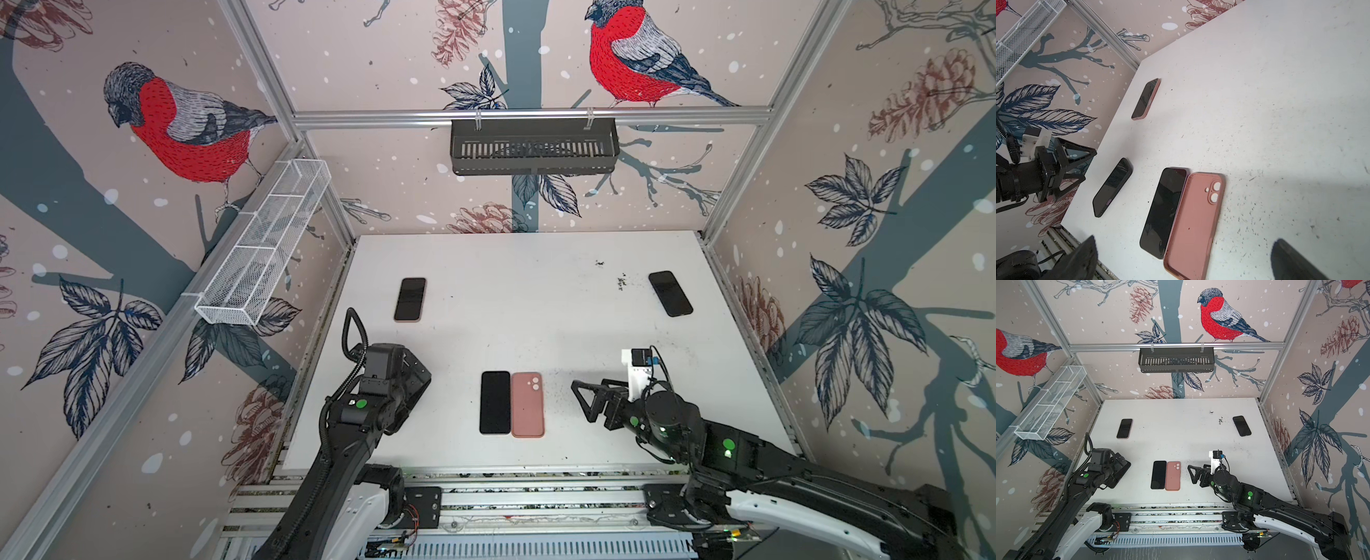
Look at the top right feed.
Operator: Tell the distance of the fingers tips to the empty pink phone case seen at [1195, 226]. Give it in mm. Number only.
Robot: 202
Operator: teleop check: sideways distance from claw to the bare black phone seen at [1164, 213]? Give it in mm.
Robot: 33 to the left
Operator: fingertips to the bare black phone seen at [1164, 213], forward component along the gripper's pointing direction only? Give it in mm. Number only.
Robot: 180
